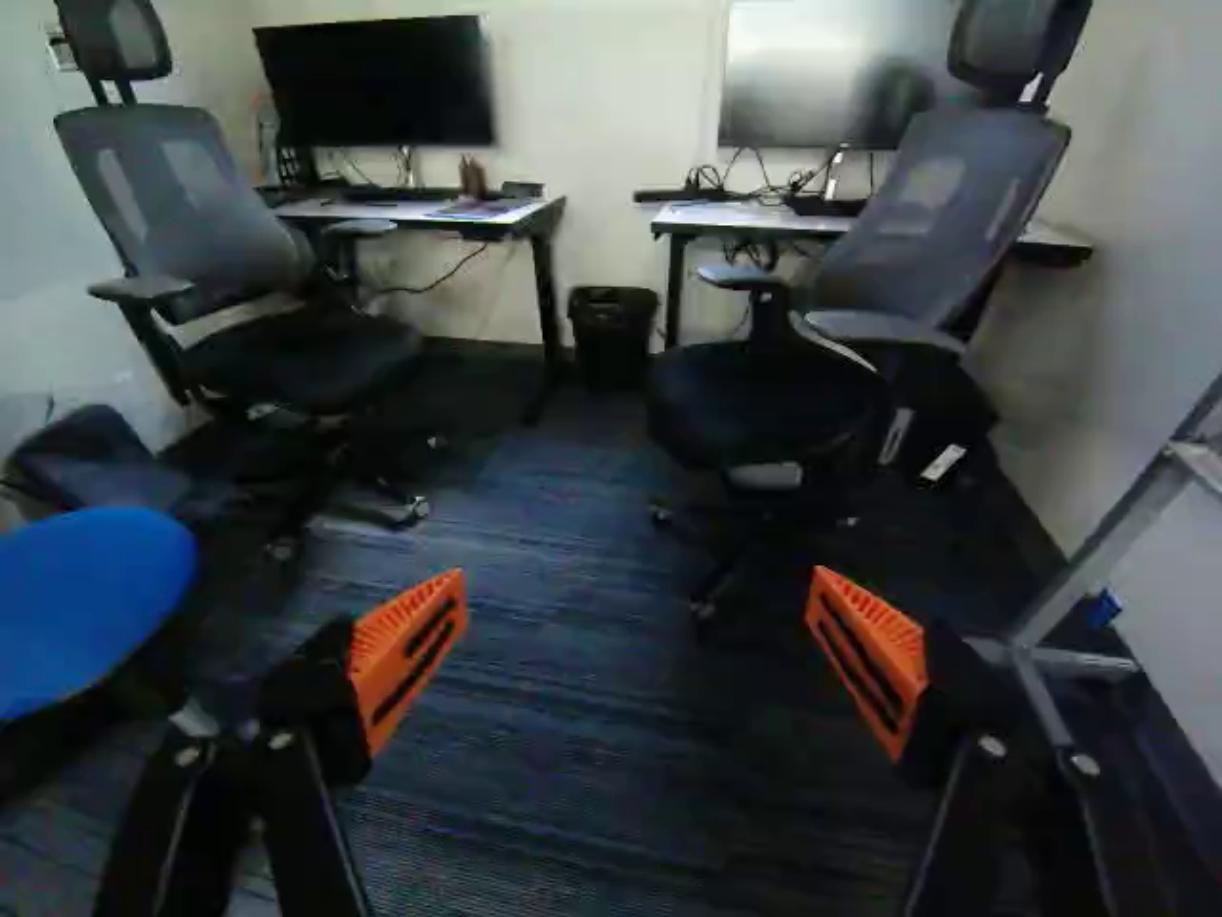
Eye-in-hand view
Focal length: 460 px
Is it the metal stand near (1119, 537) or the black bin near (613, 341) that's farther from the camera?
The black bin
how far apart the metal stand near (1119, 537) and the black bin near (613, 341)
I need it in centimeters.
164.3 centimeters
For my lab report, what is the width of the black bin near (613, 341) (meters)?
0.312 meters
